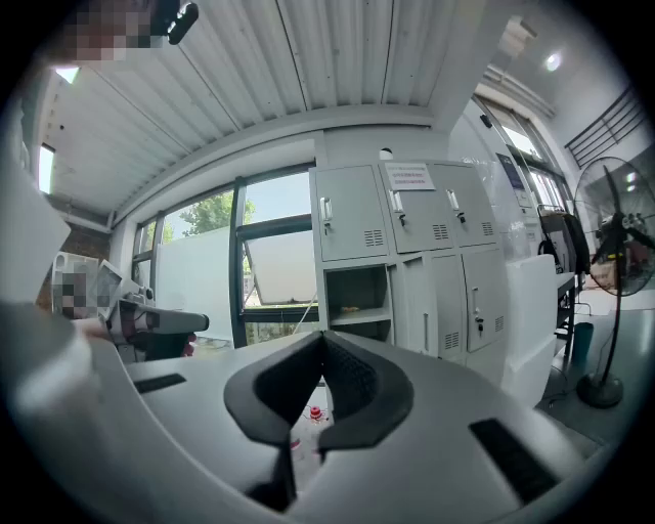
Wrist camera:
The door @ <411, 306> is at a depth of 1.3 feet.
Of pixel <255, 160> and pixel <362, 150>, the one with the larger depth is pixel <255, 160>.
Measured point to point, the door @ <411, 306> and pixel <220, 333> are 6.2 feet apart.
